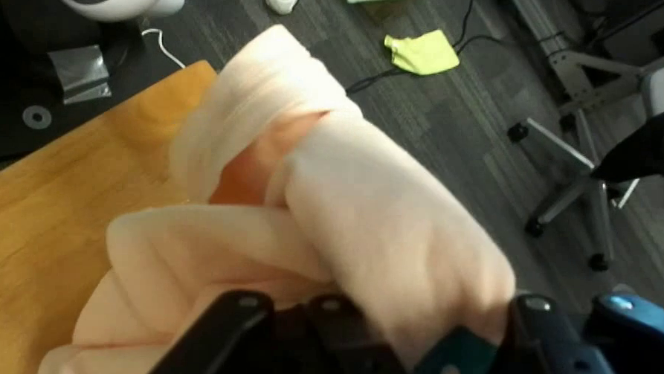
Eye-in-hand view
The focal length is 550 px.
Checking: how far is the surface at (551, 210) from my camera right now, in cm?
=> 202.5 centimeters from the camera.
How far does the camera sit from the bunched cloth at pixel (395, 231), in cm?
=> Estimated at 13.4 centimeters.
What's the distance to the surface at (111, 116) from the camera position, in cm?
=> Around 39.0 centimeters.
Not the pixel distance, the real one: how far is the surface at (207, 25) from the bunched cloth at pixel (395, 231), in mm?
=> About 1533 millimeters apart.
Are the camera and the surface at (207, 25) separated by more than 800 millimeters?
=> Yep
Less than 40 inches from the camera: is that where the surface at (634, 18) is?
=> Nope
